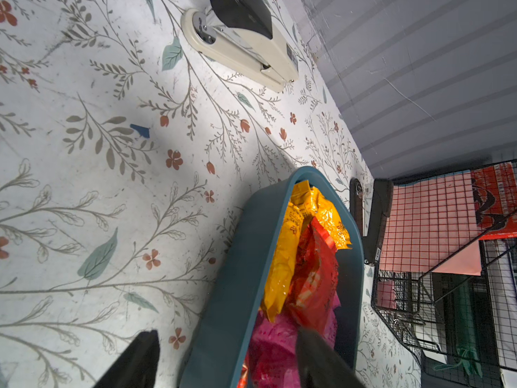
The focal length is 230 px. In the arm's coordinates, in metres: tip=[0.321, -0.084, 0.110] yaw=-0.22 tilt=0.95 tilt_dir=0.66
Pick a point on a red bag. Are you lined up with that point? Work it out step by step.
Red bag: pixel (313, 285)
Spot straight below the gripper: (136, 308)
Offset right in the picture ≈ 0.113 m
Offset up in the picture ≈ 0.012 m
Picture right, in the arm's axes = (cos(yaw), sin(yaw)) = (cos(-0.22), sin(-0.22)) = (0.976, -0.218)
Picture up, in the arm's axes = (-sin(yaw), cos(yaw)) = (0.218, 0.976)
Move = offset right × picture right + offset up × picture up = 0.113 × (0.976, -0.218) + 0.012 × (0.218, 0.976) = (0.113, -0.013) m
New position = tip + move = (0.321, -0.084) + (0.113, -0.013) = (0.434, -0.097) m
Length of the move = √(0.113² + (-0.013)²) = 0.114 m
Lined up (within 0.02 m)? 0.114 ≥ 0.02, so no
